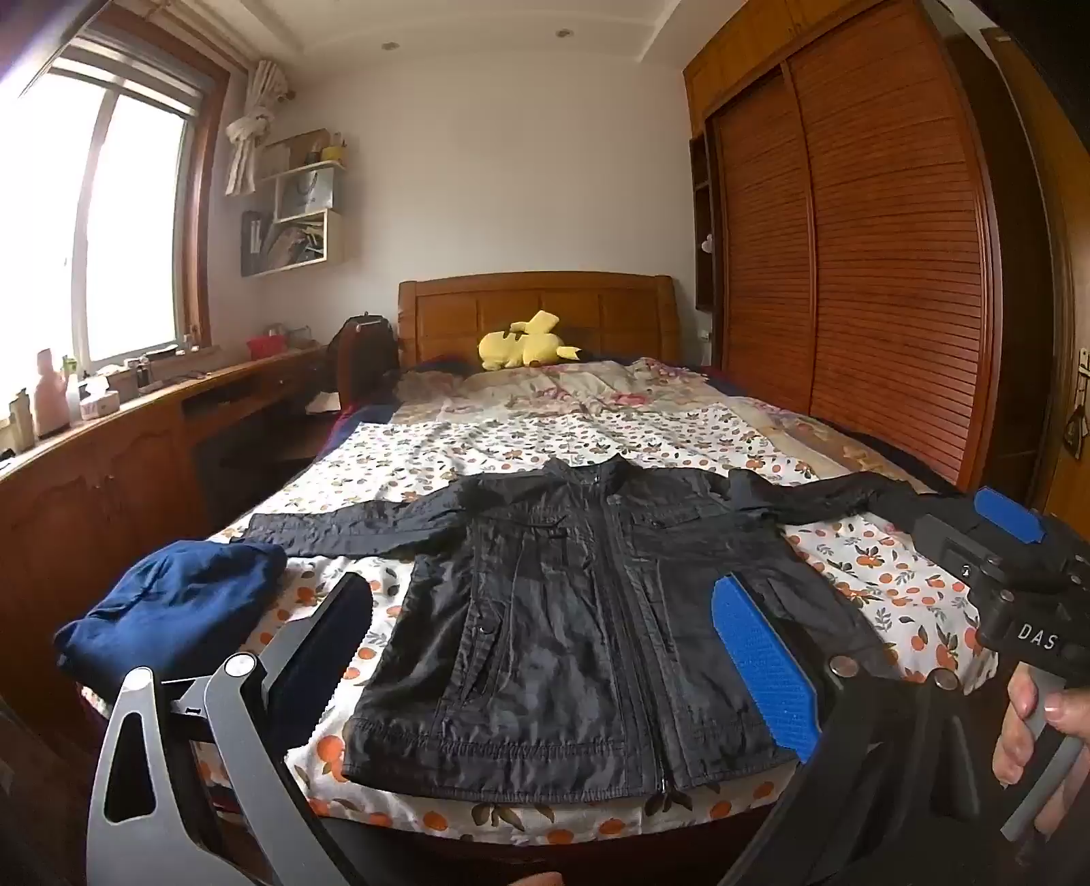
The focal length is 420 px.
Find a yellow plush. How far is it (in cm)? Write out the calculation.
Position in the image: (531, 343)
Edges: (478, 350), (556, 335)
Span in pixels = sqrt((556 - 478)^2 + (350 - 335)^2) = 79 px
Real span: about 37.6 cm
Distance from the camera = focal length * real span / span in pixels = 420 * 37.6 / 79 = 199.9 cm
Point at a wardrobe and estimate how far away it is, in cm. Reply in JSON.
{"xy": [879, 275], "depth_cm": 79.0}
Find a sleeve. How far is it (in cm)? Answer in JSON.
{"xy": [372, 527], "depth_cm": 65.0}
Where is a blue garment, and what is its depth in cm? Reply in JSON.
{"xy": [202, 625], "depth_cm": 33.0}
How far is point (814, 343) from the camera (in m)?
1.158
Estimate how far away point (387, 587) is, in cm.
52.9
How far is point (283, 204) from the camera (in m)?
1.634
